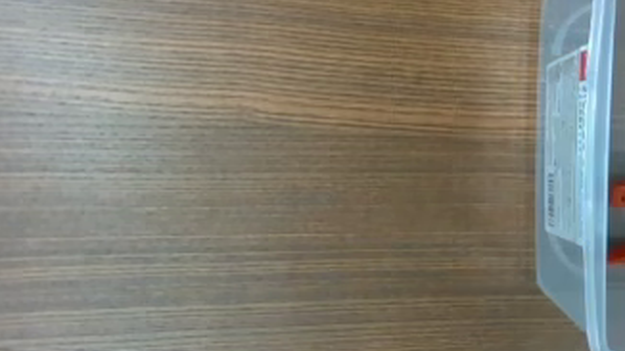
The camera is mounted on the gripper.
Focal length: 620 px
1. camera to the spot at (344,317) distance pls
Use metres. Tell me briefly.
The camera sees the spot at (344,317) at a depth of 0.323 metres.
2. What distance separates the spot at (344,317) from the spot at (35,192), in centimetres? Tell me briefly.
Measured point to point, the spot at (344,317) and the spot at (35,192) are 16.4 centimetres apart.
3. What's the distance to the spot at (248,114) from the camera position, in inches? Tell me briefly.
The spot at (248,114) appears at a camera distance of 12.5 inches.
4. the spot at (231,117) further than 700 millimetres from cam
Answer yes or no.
no
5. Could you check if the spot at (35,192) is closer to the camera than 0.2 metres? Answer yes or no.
no
